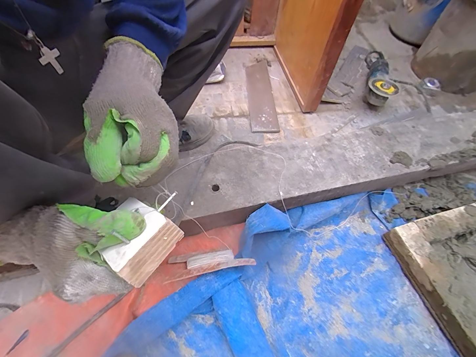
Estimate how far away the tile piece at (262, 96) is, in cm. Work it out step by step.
Edges: (252, 64), (266, 133)
Actual size ≈ 24.3 cm
Size in pixels = √((266 - 252)² + (133 - 64)²) = 70 px
Focal length ≈ 230 px
Depth = focal length · actual size / size in pixels = 230 · 24.3 / 70 = 79.8 cm
